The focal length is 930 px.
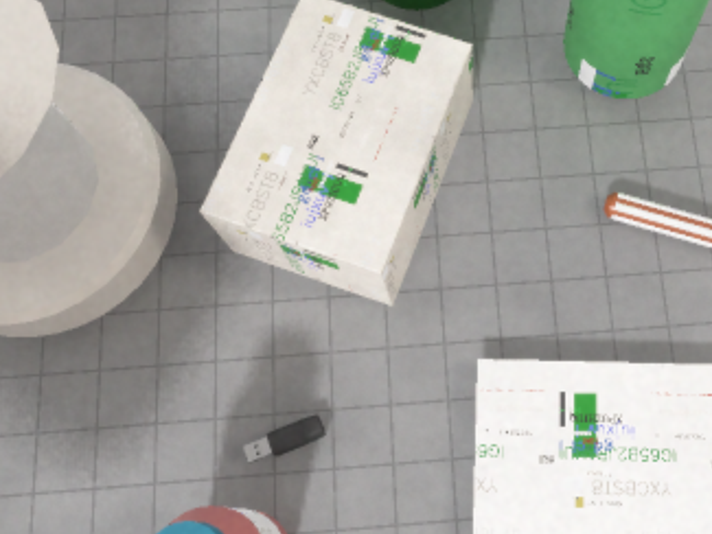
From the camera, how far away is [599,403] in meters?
0.429

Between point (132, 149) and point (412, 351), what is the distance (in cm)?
16.9

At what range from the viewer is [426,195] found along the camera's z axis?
454mm

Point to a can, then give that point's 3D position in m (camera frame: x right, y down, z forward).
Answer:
[638, 1], at (0.124, -0.117, 0.392)

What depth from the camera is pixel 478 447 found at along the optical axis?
1.412ft

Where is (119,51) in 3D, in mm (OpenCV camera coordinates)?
(-127, -118, 528)

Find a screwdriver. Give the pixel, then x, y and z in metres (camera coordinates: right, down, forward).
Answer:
(688,226), at (0.167, -0.020, 0.447)

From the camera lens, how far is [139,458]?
0.464 m

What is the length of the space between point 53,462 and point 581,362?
0.840 feet

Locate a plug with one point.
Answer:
(285,438)

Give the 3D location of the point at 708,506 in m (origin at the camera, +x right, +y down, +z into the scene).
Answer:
(0.161, 0.111, 0.409)

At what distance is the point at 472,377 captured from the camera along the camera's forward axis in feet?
1.490

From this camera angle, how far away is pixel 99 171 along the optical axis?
1.541 ft

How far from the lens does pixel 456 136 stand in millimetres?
483

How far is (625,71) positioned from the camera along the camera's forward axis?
0.451 metres
